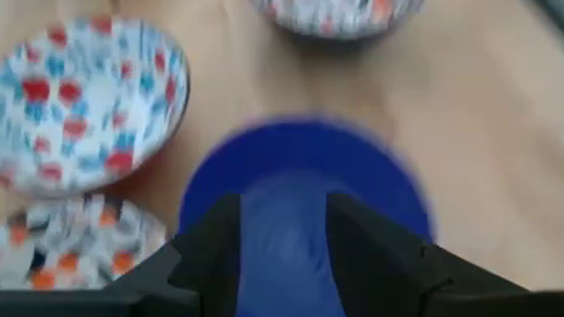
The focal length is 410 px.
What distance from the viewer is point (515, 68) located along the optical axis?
1.011 feet

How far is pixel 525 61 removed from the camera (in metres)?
0.312

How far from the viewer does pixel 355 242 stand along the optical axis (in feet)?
0.274

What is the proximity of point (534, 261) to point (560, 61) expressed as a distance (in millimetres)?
162

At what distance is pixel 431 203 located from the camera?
9.97 inches

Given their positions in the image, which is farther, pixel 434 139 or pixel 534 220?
pixel 434 139

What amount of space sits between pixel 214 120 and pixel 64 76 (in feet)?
0.335

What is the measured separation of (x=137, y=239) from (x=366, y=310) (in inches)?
5.66

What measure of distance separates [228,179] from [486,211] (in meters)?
0.154

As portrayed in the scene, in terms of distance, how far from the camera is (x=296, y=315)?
0.711 feet

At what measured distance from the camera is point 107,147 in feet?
0.834

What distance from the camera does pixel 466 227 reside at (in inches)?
9.71

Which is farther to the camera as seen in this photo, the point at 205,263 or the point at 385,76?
the point at 385,76

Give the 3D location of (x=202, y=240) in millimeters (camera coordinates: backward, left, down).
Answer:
(-75, 15, 15)

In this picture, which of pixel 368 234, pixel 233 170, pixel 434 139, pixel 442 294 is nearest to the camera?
pixel 442 294

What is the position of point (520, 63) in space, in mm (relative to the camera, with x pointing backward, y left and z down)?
(-311, -174, -70)

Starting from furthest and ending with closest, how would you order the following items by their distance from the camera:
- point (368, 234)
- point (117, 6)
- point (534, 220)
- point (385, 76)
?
1. point (117, 6)
2. point (385, 76)
3. point (534, 220)
4. point (368, 234)

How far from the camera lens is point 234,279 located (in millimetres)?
90

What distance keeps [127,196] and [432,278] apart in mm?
218

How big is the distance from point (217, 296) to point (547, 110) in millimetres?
297

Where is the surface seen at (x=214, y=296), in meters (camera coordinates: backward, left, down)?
(-0.068, 0.011, 0.023)

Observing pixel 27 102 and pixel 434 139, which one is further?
pixel 434 139

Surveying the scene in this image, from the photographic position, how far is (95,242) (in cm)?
18.8
